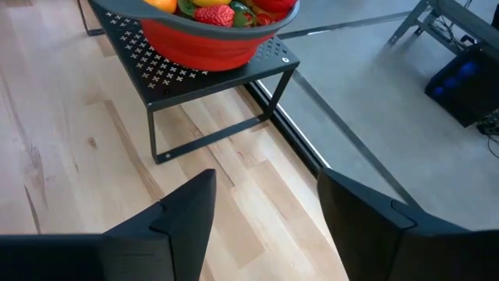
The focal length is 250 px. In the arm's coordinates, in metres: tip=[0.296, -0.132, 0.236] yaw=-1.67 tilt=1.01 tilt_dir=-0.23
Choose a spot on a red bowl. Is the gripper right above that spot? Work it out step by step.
Red bowl: at (210, 48)
Going straight down, the gripper lands at: (213, 272)
Offset right in the image ≈ -0.036 m
Offset up in the image ≈ 0.160 m
Image right, in the arm's axes = (cos(yaw), sin(yaw)) = (cos(-1.67), sin(-1.67)) = (-0.099, -0.995)
Image up, in the arm's axes = (-sin(yaw), cos(yaw)) = (0.995, -0.099)
Move = offset right × image right + offset up × image up = -0.036 × (-0.099, -0.995) + 0.160 × (0.995, -0.099) = (0.163, 0.020) m
Target = tip + move = (0.296, -0.132) + (0.163, 0.020) = (0.459, -0.112) m
Distance to move = √(0.163² + 0.020²) = 0.164 m
Lined up (within 0.02 m)? 0.164 ≥ 0.02, so no
